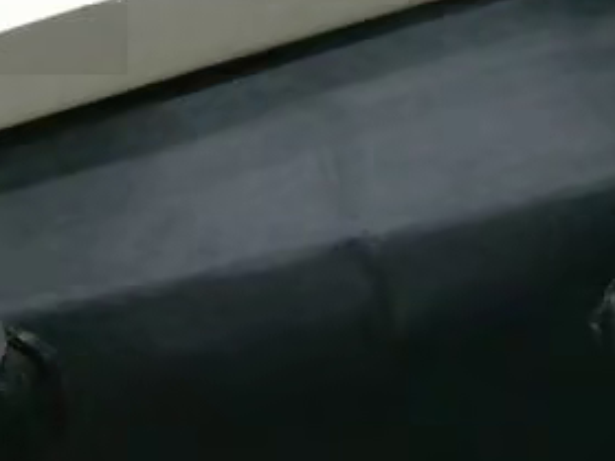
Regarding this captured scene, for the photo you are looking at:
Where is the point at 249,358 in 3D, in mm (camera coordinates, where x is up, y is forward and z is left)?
(-31, 211, 14)

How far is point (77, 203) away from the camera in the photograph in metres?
0.259

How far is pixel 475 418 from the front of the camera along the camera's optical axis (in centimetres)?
21.9

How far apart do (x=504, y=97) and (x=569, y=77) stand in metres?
0.019

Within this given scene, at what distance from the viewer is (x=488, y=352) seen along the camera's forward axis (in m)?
0.213

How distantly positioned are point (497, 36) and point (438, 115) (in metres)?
0.044

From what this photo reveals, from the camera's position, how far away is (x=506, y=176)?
0.739ft

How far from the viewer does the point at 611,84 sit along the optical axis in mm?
247

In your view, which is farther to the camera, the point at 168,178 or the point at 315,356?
the point at 168,178

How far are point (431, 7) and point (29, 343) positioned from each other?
23.3 centimetres

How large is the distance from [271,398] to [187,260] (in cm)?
4.1

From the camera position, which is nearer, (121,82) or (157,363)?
(157,363)

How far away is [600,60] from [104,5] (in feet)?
0.483

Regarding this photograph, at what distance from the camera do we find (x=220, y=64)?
0.968 ft

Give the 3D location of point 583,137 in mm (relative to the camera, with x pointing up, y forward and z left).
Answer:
(24, 231, -71)

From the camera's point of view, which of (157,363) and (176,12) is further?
(176,12)

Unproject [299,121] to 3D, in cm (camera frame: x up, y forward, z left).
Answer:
(3.2, 26.6, 0.2)

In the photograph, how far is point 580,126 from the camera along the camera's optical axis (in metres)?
0.236

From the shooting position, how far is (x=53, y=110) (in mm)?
286

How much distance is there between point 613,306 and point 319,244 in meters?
0.117

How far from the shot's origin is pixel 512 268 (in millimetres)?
208
